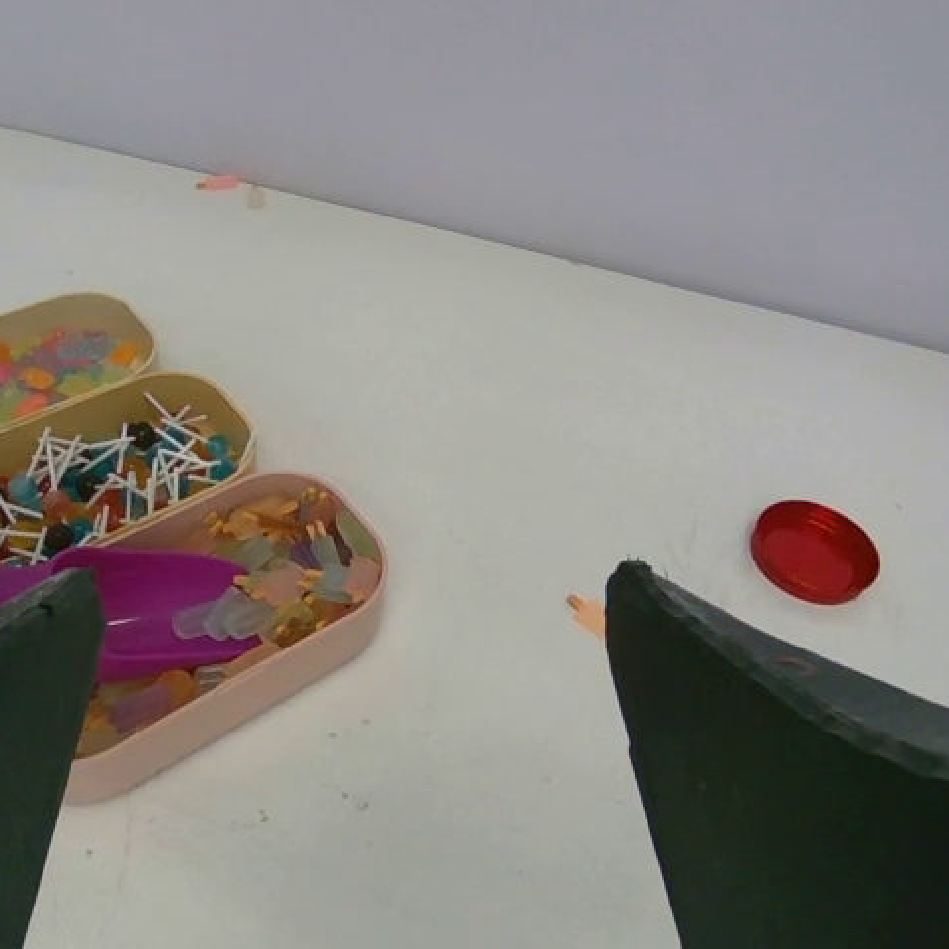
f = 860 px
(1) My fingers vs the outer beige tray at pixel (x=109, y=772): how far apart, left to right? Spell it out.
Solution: ten centimetres to the left
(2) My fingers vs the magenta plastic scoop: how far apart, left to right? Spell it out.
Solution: nine centimetres to the left
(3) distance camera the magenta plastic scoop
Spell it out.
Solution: forty centimetres
